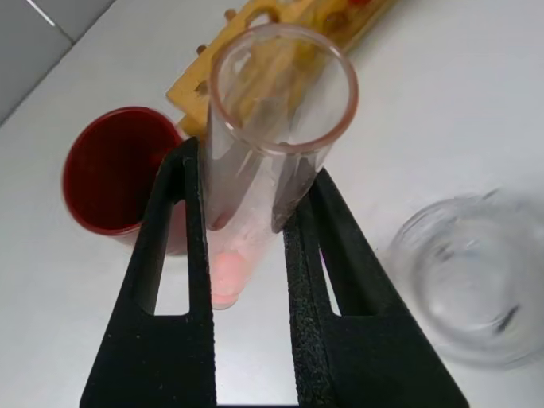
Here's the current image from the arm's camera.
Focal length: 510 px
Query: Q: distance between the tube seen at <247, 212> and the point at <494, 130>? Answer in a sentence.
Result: The point at <494, 130> lies at a distance from the tube seen at <247, 212> of about 28.6 cm.
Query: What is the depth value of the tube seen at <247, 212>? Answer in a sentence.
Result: The tube seen at <247, 212> is at a depth of 10.7 cm.
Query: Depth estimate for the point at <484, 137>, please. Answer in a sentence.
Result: The distance between the lens and the point at <484, 137> is 34.9 cm.
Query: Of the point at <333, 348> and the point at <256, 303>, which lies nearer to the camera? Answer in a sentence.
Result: Looking at the point at <333, 348> and the point at <256, 303>, the camera sits closer to the point at <333, 348>.
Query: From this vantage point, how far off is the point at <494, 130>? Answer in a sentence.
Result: Looking through the camera, the point at <494, 130> is about 34.9 cm away.
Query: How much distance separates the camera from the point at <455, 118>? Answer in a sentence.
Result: In this image, the depth of the point at <455, 118> is roughly 35.7 cm.
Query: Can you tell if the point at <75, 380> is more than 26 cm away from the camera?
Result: Yes.
